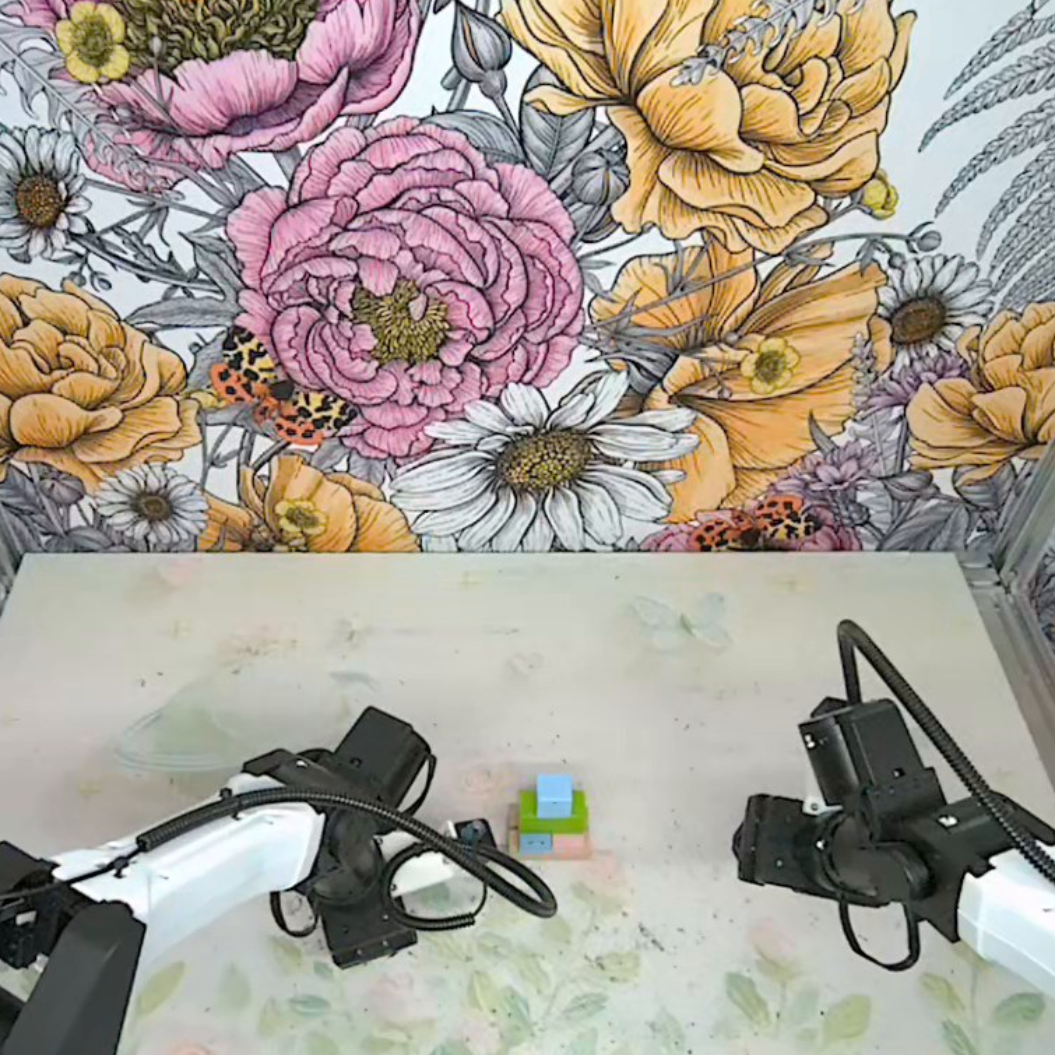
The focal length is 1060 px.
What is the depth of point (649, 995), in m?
0.909
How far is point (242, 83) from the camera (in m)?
0.868
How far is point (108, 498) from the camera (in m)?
1.196
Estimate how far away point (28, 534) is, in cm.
123.0
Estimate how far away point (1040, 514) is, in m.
1.219
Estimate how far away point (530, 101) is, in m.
0.885
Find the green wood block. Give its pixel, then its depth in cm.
(528, 819), 94.9 cm
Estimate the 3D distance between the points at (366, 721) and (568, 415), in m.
0.501
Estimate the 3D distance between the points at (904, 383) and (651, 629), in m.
0.362
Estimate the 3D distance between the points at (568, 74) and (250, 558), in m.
0.622
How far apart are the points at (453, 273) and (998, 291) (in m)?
0.523
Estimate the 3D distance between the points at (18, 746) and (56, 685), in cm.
8.6
